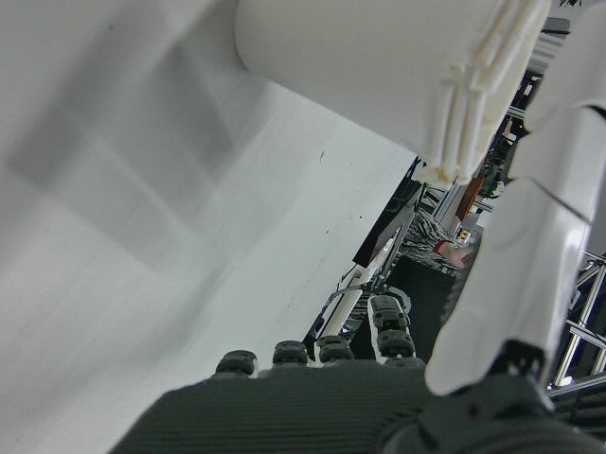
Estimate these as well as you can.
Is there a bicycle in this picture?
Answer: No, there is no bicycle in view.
What's the distance to the point at [380, 65] from the camera position?
Answer: 6.2 inches
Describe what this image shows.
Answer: A tilted close-up view shows black and white gripper parts near a white rounded object and a plain white surface, with metal bars and clutter in the background.
Can you tell how far pixel [81, 367] is from the camera?
Answer: 8.3 inches
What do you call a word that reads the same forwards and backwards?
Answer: A palindrome
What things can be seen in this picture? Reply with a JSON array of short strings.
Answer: ["white flat surface", "white rounded object", "black gripper parts", "white gripper finger", "metal frame bars", "cluttered background"]
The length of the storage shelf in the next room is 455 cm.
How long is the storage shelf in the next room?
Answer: 455 cm
